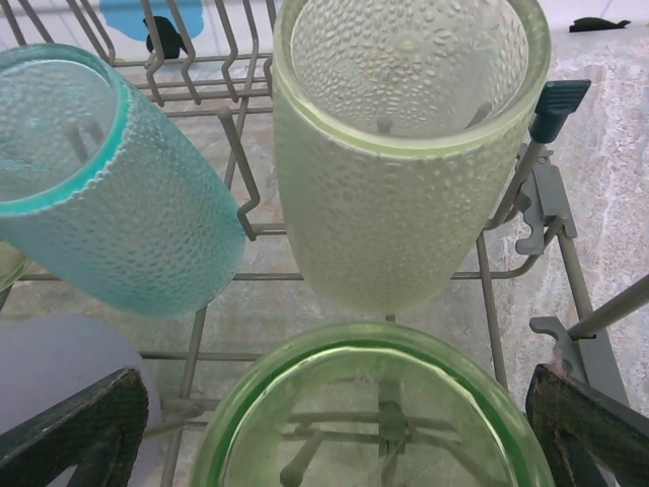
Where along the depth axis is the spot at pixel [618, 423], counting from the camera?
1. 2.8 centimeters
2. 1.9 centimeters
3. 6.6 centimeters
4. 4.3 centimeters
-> 3. 6.6 centimeters
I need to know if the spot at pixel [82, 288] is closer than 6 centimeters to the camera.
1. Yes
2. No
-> 2. No
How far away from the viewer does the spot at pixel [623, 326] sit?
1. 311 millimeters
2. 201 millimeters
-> 2. 201 millimeters
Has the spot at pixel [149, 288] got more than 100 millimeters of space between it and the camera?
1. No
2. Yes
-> 2. Yes
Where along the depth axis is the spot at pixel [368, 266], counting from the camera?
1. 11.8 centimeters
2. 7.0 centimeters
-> 1. 11.8 centimeters
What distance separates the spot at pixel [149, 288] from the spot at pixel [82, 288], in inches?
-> 0.9 inches
